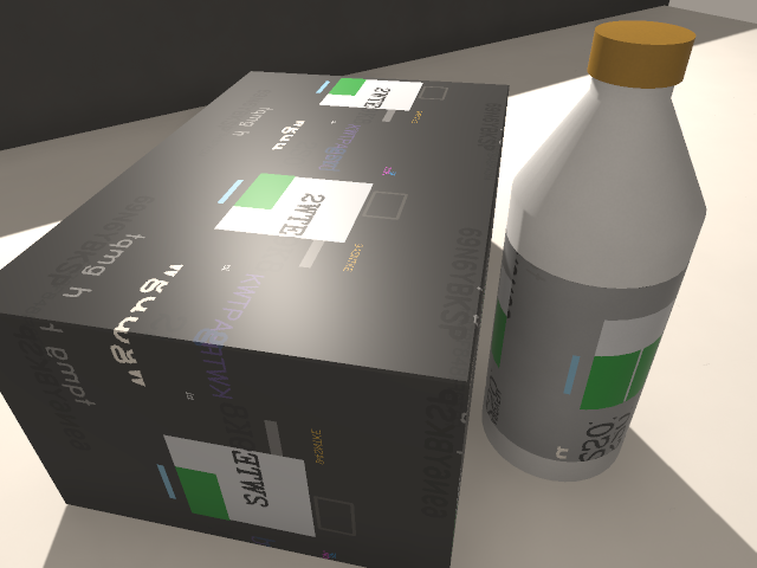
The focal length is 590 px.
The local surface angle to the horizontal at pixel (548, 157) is 60 degrees.
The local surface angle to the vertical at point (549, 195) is 30 degrees.
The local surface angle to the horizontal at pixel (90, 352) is 90 degrees.
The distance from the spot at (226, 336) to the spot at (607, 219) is 5.1 in.
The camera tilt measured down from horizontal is 37 degrees.
